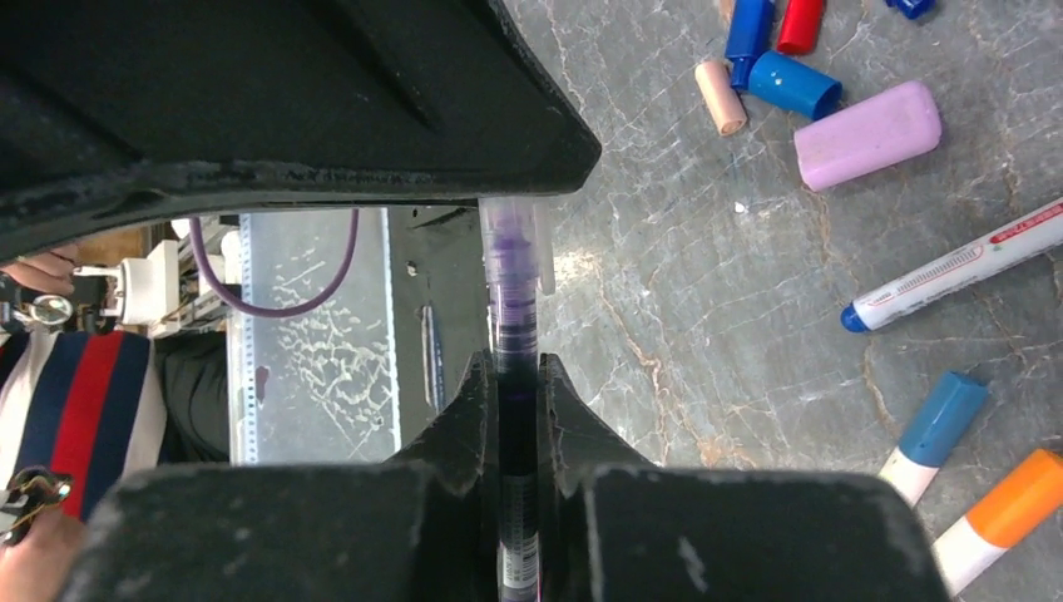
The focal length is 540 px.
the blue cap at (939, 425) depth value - 0.169 m
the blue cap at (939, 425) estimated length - 0.031 m
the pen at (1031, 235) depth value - 0.153 m
